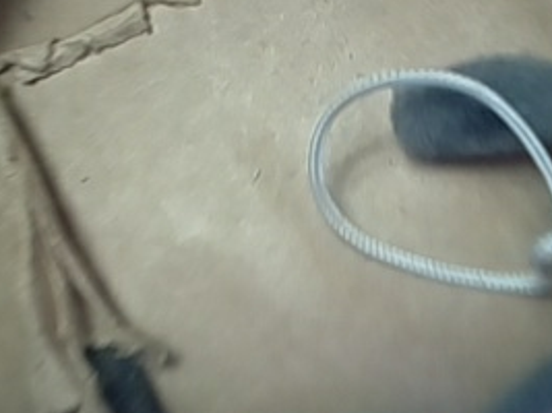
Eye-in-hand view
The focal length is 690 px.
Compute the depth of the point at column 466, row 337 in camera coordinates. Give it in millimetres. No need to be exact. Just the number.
93

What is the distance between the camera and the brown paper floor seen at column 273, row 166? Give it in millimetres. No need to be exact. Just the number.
100

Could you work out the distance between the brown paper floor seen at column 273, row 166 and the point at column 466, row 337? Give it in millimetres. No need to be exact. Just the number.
37

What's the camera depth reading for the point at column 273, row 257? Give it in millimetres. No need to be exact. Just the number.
98

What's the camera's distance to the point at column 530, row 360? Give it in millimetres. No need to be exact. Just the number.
91

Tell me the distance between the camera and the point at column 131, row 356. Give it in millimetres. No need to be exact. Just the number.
95

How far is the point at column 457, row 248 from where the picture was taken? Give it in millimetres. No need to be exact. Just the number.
95

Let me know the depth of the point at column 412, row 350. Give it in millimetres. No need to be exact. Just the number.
93

